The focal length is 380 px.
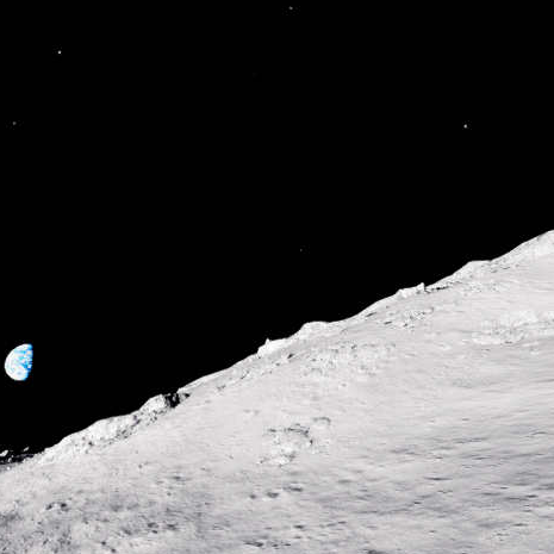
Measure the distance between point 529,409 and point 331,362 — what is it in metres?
17.2

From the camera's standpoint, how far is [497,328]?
1204 inches

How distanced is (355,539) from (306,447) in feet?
30.8

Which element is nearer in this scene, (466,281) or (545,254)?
(466,281)

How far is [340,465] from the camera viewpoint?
57.7 feet

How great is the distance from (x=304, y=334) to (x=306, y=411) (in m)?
27.0

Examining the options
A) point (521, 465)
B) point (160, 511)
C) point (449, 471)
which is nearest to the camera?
point (521, 465)

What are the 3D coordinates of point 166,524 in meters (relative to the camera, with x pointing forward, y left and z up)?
(16.11, 5.08, -11.40)

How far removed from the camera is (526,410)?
1776 centimetres

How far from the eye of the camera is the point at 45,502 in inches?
913

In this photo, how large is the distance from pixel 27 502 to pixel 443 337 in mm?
33667

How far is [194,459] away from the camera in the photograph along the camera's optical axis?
2366 cm

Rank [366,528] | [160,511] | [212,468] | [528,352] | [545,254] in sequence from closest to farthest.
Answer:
[366,528] < [160,511] < [212,468] < [528,352] < [545,254]

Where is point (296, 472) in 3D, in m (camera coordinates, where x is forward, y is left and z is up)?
(18.12, -0.91, -9.78)

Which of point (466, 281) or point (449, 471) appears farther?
point (466, 281)

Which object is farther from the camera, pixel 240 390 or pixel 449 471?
pixel 240 390

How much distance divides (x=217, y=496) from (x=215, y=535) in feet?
12.3

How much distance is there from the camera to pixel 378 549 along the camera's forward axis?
1039 cm

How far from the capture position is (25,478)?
32859 millimetres

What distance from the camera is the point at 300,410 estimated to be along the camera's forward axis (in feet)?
86.1

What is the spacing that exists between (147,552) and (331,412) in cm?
1371

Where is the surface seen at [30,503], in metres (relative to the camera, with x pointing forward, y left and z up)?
(23.82, 17.01, -15.69)

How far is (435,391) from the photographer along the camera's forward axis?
23.3 m
